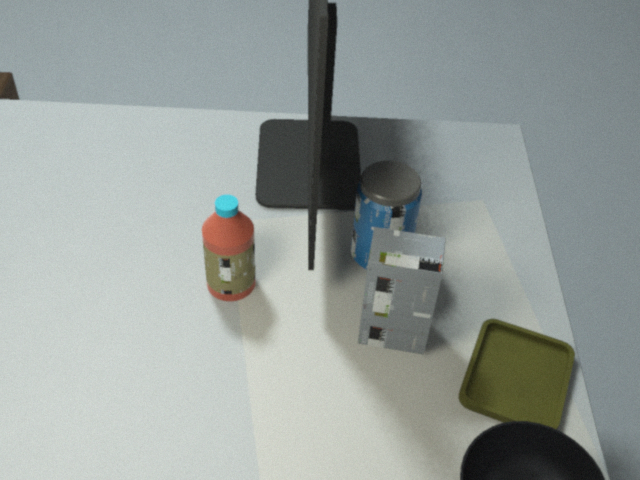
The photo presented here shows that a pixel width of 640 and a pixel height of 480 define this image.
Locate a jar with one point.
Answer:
(384, 204)

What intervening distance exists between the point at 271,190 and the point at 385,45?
1.783m

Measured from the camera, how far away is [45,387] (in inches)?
38.80

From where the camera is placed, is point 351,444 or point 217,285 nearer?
point 351,444

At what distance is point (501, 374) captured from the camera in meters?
1.024

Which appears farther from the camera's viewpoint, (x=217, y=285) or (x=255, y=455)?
(x=217, y=285)

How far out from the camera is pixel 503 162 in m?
1.332

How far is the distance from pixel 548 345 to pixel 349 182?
1.331 feet

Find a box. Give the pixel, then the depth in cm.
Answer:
[401, 289], 96.0 cm

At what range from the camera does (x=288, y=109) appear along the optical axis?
2.583m

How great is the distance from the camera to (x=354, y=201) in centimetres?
123.4

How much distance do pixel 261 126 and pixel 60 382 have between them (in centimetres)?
57.0

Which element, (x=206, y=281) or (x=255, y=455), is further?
(x=206, y=281)

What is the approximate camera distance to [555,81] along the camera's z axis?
276.4cm

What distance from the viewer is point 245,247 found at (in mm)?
1030

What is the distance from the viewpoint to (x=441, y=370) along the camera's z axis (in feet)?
3.372

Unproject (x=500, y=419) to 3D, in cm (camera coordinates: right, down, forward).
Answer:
(22.4, 22.3, 97.5)

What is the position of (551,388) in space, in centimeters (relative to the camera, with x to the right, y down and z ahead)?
(29.8, 19.1, 101.2)

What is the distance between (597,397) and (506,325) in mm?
916
